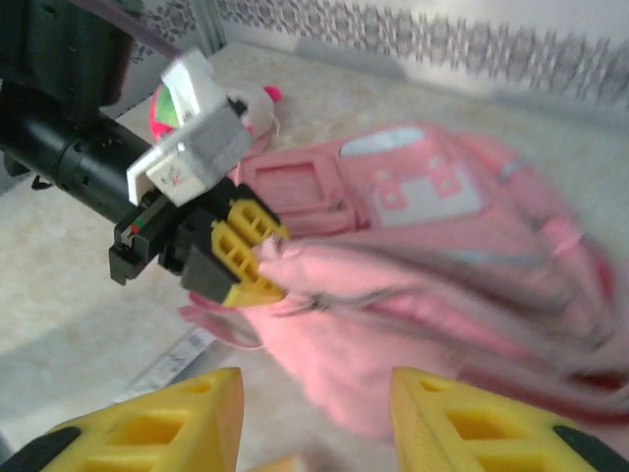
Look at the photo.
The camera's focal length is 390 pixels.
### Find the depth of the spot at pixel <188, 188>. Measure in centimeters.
19.4 cm.

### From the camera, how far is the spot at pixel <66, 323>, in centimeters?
43.6 cm.

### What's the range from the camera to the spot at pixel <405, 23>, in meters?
0.600 m.

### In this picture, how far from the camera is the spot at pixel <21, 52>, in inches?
7.8 in.

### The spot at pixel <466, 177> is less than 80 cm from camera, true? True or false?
True.

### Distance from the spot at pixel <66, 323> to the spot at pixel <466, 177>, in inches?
19.0 in.

